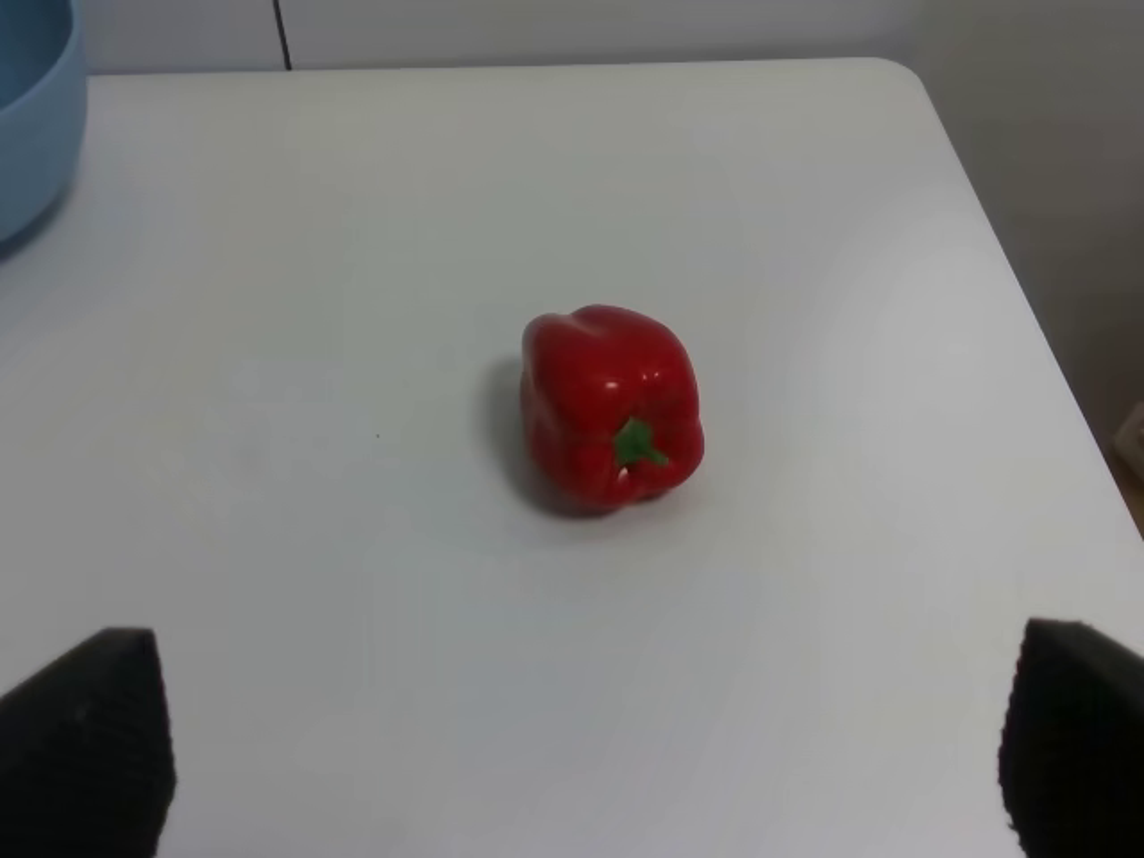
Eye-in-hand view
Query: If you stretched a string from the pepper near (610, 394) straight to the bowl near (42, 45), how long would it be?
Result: 34.8cm.
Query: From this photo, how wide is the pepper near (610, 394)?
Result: 7.2cm.
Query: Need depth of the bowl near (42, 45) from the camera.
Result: 53.4cm.
